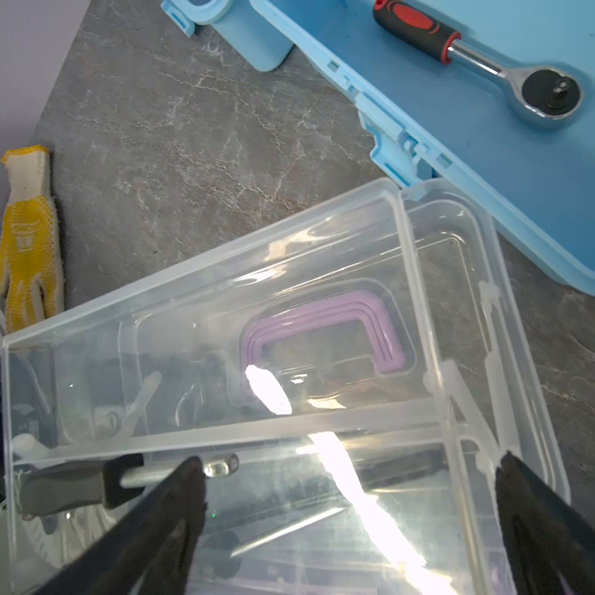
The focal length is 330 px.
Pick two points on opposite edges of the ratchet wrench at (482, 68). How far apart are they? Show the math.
Physical size ≈ 14.1 cm
Opposite edges: (378, 23), (577, 110)
Apparent size = sqrt((577 - 378)^2 + (110 - 23)^2) = 217 px
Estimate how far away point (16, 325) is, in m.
0.392
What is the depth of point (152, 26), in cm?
33.9
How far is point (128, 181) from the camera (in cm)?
34.1
